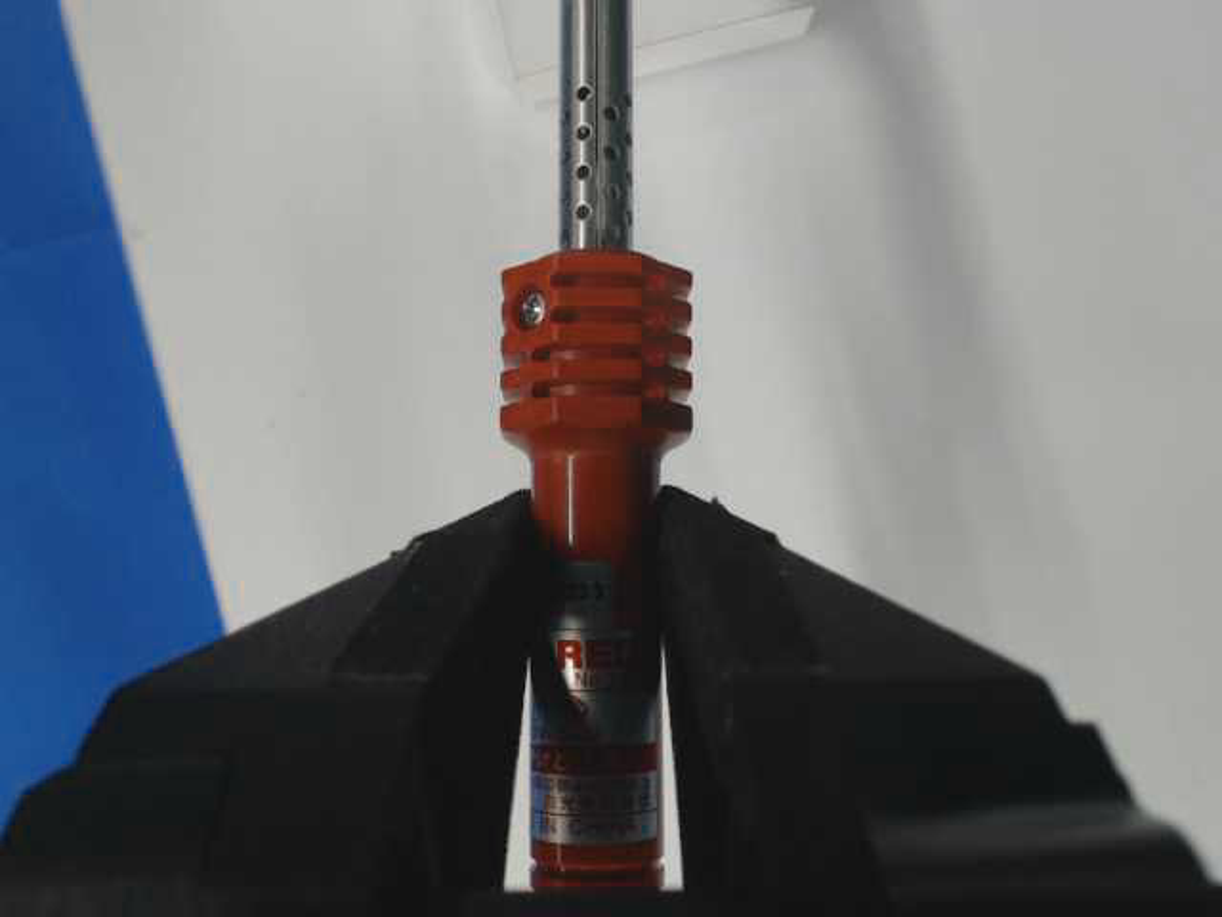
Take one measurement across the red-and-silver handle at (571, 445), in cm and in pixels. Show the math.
Real size ≈ 1.9 cm
Opposite edges: (516, 445), (671, 445)
Apparent size = 671 - 516 = 155 px
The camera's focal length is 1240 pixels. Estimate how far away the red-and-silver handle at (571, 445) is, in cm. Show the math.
Distance from the camera = focal length · real size / apparent size = 1240 · 1.9 / 155 = 15.2 cm
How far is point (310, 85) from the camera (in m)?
0.245
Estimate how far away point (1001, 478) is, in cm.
23.6
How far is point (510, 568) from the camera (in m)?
0.128
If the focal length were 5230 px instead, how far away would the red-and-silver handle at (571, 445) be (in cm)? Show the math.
Distance from the camera = focal length · real size / apparent size = 5230 · 1.9 / 155 = 64.1 cm
